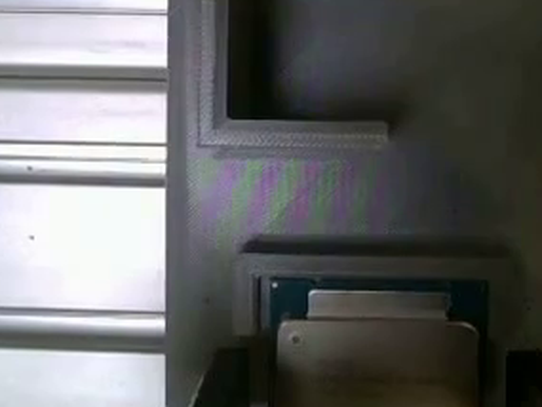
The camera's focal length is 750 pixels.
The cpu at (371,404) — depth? 15.3 cm.
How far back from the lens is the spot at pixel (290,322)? 15.4 cm.
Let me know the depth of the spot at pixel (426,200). 16.1 cm.
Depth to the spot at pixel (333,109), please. 16.1 cm.
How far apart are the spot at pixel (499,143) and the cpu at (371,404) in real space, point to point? 6.1 cm.
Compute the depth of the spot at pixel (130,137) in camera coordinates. 17.2 cm.
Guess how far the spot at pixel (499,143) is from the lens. 15.8 cm.
